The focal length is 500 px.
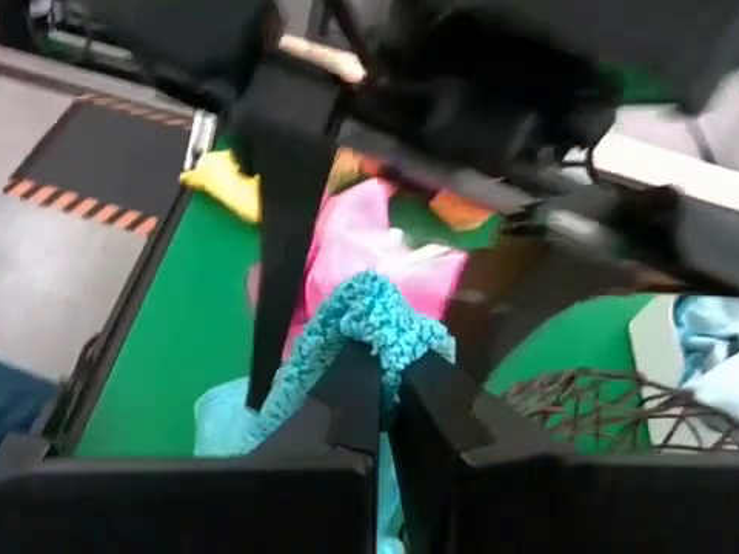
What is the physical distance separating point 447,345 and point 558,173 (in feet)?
0.258

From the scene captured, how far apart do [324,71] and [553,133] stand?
0.065m

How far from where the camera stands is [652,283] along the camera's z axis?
0.515 ft

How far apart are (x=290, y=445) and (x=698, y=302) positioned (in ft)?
1.745

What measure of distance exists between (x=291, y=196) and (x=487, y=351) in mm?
79

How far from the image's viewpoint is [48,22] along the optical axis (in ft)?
1.772

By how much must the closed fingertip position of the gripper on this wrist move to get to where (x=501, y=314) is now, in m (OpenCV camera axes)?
(0.040, -0.006, 0.054)

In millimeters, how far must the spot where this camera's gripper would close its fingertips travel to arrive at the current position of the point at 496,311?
69

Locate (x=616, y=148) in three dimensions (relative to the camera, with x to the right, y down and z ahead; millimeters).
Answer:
(349, -183, 740)

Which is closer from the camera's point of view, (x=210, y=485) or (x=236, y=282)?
(x=210, y=485)

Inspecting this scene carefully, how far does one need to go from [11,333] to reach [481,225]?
1.168 meters

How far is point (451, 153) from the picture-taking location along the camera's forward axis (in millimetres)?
142

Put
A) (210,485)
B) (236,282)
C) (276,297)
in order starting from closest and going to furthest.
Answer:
1. (210,485)
2. (276,297)
3. (236,282)

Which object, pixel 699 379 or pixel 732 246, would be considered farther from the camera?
pixel 699 379

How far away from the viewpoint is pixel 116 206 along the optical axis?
1451 mm

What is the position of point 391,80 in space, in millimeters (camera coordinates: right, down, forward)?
(6, -55, 140)

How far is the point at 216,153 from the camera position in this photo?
1.684 ft

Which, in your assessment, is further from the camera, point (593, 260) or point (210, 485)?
point (593, 260)

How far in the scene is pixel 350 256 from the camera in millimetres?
373

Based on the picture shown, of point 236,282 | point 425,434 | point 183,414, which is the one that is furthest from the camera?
point 236,282

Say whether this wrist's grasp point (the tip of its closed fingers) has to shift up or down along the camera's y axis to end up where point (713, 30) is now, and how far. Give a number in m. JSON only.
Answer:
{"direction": "up", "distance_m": 0.059}

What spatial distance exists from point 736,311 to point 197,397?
0.466 metres

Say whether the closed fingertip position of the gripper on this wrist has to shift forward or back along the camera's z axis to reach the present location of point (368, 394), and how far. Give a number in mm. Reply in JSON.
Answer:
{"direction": "back", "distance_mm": 35}

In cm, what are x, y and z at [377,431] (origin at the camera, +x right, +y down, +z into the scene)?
(0.1, 2.0, 6.6)

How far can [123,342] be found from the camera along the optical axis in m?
0.383

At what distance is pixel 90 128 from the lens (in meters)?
1.613

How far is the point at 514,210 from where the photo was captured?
0.535 feet
